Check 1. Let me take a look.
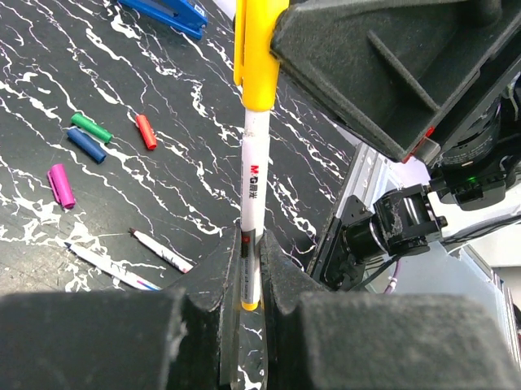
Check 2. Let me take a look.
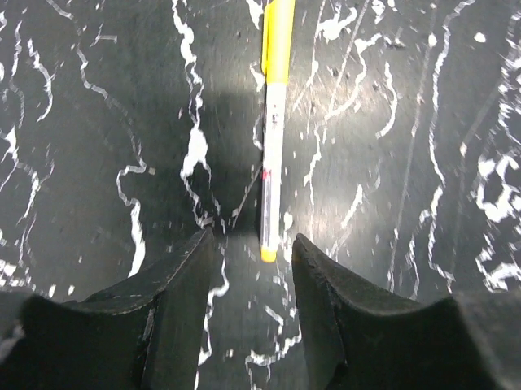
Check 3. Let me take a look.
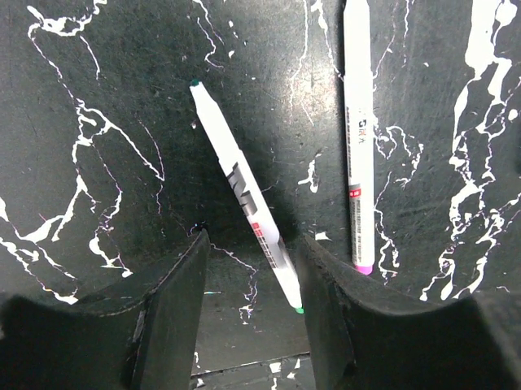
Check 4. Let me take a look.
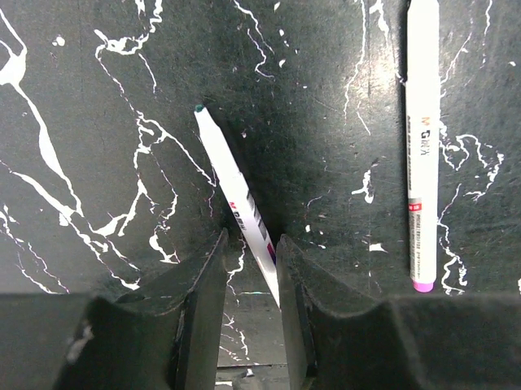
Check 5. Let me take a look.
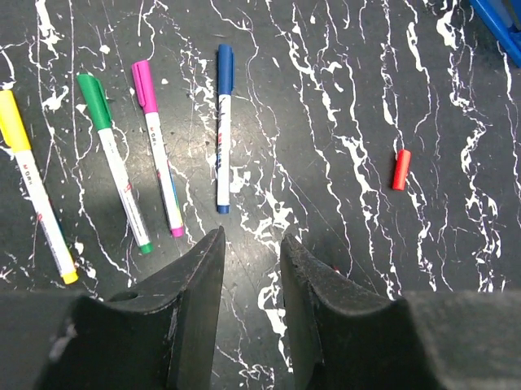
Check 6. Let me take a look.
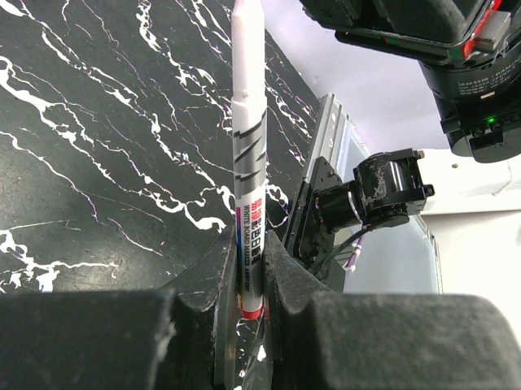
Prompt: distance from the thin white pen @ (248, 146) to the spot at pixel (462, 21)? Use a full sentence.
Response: Measured point to point, the thin white pen @ (248, 146) and the spot at pixel (462, 21) are 7 centimetres apart.

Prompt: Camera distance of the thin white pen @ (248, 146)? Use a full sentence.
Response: Relative to the camera, the thin white pen @ (248, 146) sits at a depth of 9 centimetres.

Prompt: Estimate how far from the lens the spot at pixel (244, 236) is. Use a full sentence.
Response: The spot at pixel (244, 236) sits 11 centimetres from the camera.

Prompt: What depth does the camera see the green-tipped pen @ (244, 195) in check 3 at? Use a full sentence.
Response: The green-tipped pen @ (244, 195) in check 3 has a depth from the camera of 13 centimetres.

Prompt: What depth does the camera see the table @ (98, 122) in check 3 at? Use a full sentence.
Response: The table @ (98, 122) in check 3 has a depth from the camera of 12 centimetres.

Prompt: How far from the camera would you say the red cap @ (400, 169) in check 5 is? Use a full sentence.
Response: The range from the camera to the red cap @ (400, 169) in check 5 is 33 centimetres.

